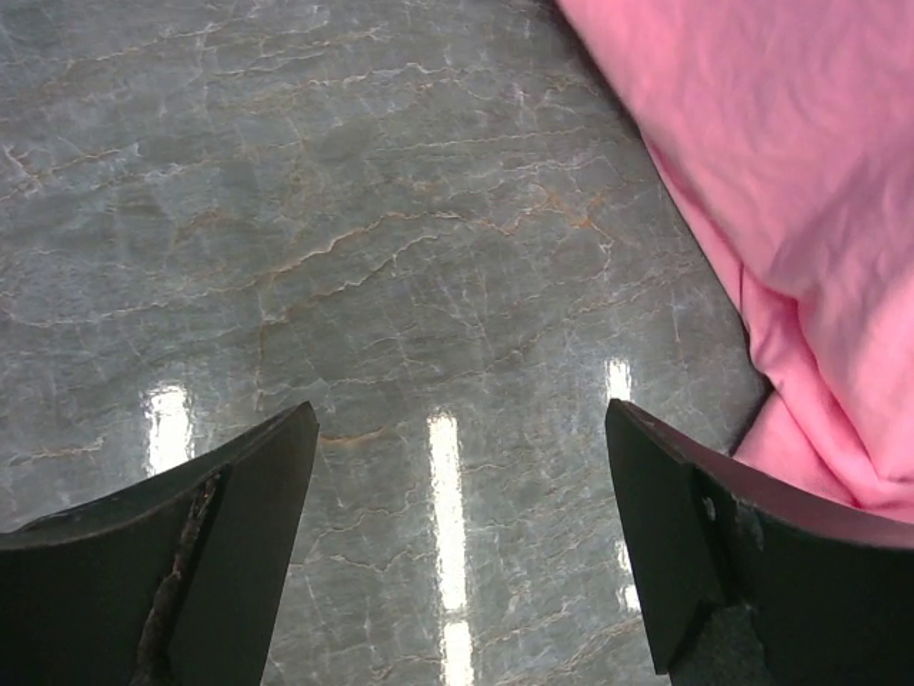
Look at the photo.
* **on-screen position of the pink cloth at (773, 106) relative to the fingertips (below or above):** above
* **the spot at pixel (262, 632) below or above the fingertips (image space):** below
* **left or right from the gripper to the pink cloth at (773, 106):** right
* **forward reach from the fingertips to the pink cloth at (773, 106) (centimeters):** 21.4
